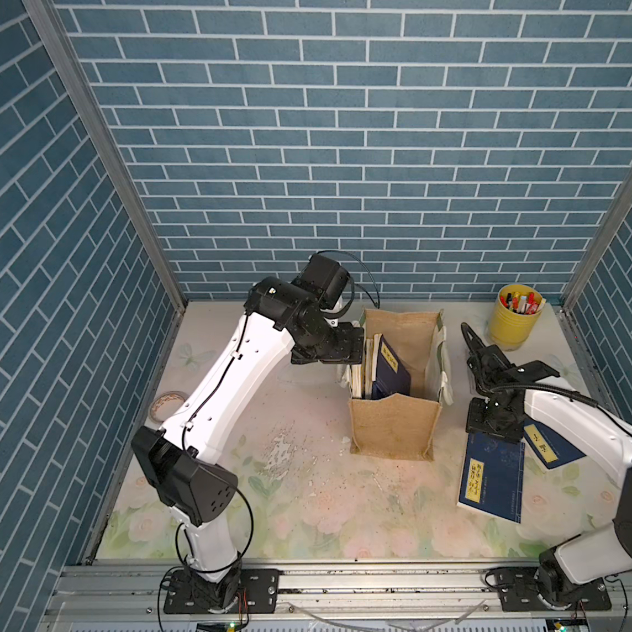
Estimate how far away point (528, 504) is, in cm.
86.0
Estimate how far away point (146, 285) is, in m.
1.096
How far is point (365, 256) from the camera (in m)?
1.150
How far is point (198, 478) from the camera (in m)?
0.432
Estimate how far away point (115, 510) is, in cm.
84.9
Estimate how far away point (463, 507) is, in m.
0.847
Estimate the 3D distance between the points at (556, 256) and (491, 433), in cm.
63.9
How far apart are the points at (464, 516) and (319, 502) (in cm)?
30.3
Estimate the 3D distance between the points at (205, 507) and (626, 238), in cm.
109.2
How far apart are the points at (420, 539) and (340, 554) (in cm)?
16.2
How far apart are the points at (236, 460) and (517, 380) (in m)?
0.634
